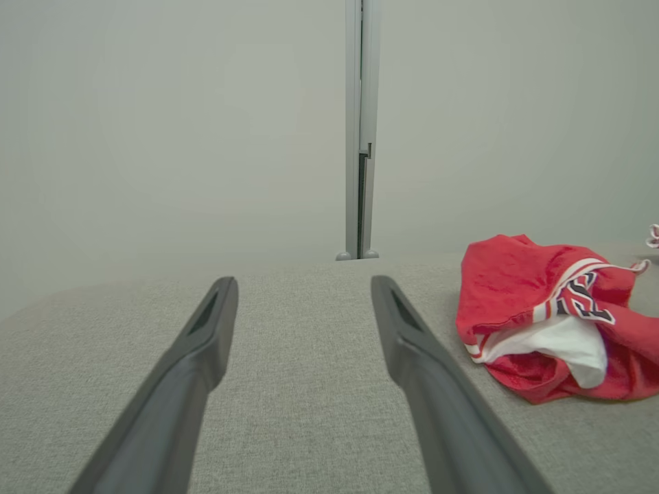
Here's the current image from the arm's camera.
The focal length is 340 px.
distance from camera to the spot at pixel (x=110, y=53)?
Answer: The spot at pixel (x=110, y=53) sits 62.9 cm from the camera.
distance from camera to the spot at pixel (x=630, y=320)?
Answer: The spot at pixel (x=630, y=320) sits 24.8 cm from the camera.
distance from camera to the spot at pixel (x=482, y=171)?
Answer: The spot at pixel (x=482, y=171) sits 82.8 cm from the camera.
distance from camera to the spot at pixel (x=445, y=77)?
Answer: The spot at pixel (x=445, y=77) sits 74.1 cm from the camera.
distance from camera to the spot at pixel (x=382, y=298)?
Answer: The spot at pixel (x=382, y=298) sits 9.5 cm from the camera.
